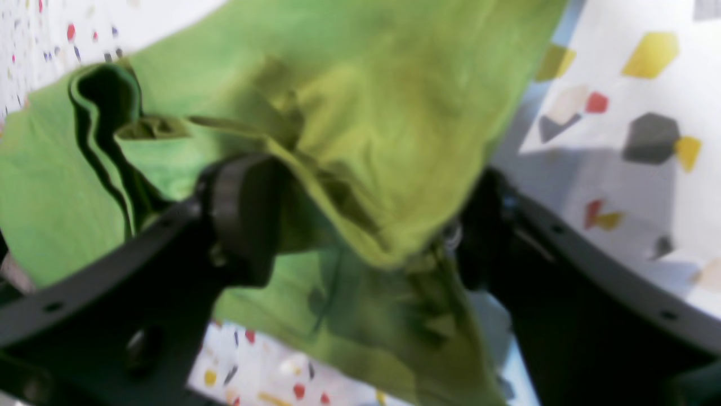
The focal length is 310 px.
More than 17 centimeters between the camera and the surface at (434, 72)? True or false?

False

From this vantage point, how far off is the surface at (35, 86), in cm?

~23.4 centimeters

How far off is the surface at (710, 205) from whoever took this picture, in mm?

~83 millimeters

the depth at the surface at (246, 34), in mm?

~106 millimeters

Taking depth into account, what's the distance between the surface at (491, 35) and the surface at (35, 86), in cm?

~32.8 centimeters

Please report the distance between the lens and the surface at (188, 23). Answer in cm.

~14.1 centimeters

